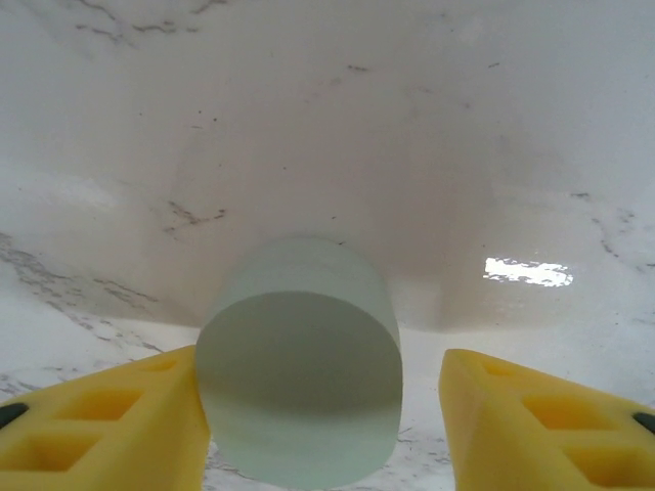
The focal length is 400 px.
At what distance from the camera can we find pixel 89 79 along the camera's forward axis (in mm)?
72

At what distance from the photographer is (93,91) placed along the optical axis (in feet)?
0.239

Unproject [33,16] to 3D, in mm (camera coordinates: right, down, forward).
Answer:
(-50, -39, 67)

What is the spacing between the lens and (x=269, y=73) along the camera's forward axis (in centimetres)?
7.1

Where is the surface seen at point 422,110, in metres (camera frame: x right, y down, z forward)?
(0.018, -0.025, 0.073)

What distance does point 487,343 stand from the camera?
10.2cm

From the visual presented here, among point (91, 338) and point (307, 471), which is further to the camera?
point (91, 338)

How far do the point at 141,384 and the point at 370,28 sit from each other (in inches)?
2.86

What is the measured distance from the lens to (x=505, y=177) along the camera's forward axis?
80 millimetres

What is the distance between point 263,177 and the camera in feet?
0.264

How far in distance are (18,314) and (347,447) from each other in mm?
88

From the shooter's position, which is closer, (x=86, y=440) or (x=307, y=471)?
(x=86, y=440)

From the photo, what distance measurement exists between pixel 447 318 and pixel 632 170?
4.9cm

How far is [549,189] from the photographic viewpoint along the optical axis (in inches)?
3.17

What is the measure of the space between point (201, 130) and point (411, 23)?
42 mm

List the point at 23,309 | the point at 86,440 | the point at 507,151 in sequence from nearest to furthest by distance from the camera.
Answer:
the point at 86,440 < the point at 507,151 < the point at 23,309

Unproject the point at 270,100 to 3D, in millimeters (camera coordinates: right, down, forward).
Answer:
(-10, -26, 73)

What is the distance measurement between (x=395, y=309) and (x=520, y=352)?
36 millimetres

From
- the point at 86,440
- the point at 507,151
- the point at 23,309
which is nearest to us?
the point at 86,440

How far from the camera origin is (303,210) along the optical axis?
8.4 centimetres

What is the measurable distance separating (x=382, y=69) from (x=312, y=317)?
0.045m

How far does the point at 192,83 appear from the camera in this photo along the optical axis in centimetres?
7.2

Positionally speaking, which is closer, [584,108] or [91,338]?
[584,108]
